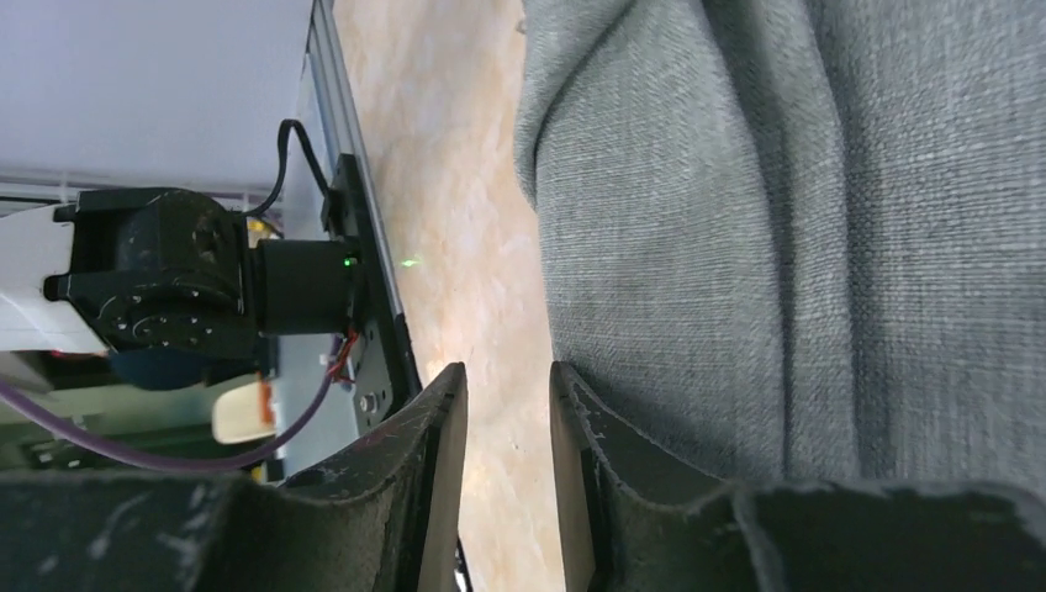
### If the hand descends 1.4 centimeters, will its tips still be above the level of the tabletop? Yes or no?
Yes

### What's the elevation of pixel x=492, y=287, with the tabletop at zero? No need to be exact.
0 centimeters

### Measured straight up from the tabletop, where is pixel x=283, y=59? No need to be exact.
2 centimeters

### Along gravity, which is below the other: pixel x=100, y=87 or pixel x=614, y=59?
Pixel x=614, y=59

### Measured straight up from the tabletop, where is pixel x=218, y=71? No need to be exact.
8 centimeters

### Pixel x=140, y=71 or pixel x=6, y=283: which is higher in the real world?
Pixel x=6, y=283

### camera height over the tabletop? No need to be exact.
10 centimeters

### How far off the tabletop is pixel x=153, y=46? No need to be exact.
13 centimeters

